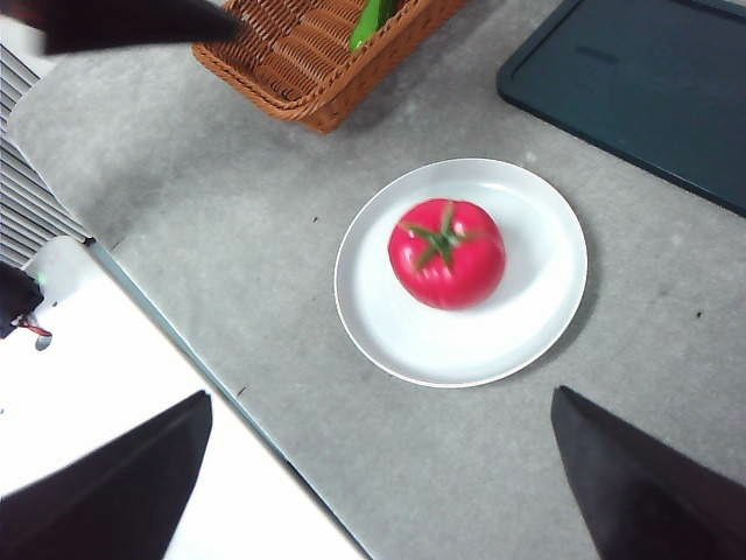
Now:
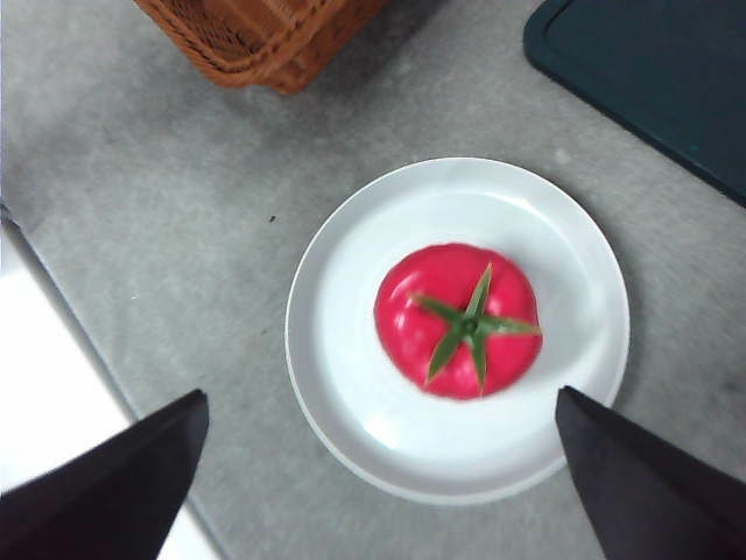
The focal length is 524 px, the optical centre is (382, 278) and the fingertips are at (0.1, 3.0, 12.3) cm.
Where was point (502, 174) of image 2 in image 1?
[486, 167]
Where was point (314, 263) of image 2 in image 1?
[352, 242]
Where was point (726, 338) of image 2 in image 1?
[657, 262]
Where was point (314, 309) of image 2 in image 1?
[354, 275]
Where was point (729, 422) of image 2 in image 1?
[665, 316]
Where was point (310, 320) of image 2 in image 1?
[351, 283]
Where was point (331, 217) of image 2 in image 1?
[363, 209]
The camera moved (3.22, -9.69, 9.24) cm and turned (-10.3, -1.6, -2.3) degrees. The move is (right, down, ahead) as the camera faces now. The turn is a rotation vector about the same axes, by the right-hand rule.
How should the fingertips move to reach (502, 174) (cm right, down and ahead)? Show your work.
Same point in image 1: (486, 167)
Lens distortion: small
With the camera's turn undone = (486, 167) rotated by (10.3, 1.6, 2.3) degrees = (514, 67)
Disparity in y = 67 - 174 = -107 px
Pixels from centre = 67 - 278 = -211 px
Depth = (focal length * move down - pixels from centre * move ahead) / disparity = (524 * (-9.69) - (-211) * 9.24) / (-107) = (-5077.56 - (-1949.64)) / (-107) = -3127.92 / (-107) = 29.2 cm
Right of the camera = (x - centre x) * depth / focal length = (502 - 382) * 29.2 / 524 = 6.7 cm
Down from the camera = (y - centre y) * depth / focal length = (174 - 278) * 29.2 / 524 = -5.8 cm
From the fingertips = (right, down, depth) - fingertips = (6.7, -5.8, 29.2) - (0.1, 3.0, 12.3) = (6.6, -8.8, 16.9) cm
Between the fingers? no
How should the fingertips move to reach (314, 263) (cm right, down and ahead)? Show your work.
Same point in image 1: (352, 242)
Lens distortion: small
With the camera's turn undone = (352, 242) rotated by (10.3, 1.6, 2.3) degrees = (369, 144)
Disparity in y = 144 - 263 = -119 px
Pixels from centre = 144 - 278 = -134 px
Depth = (focal length * move down - pixels from centre * move ahead) / disparity = (524 * (-9.69) - (-134) * 9.24) / (-119) = (-5077.56 - (-1238.16)) / (-119) = -3839.4 / (-119) = 32.3 cm
Right of the camera = (x - centre x) * depth / focal length = (314 - 382) * 32.3 / 524 = -4.2 cm
Down from the camera = (y - centre y) * depth / focal length = (263 - 278) * 32.3 / 524 = -0.9 cm
From the fingertips = (right, down, depth) - fingertips = (-4.2, -0.9, 32.3) - (0.1, 3.0, 12.3) = (-4.3, -3.9, 20.0) cm
Between the fingers? no
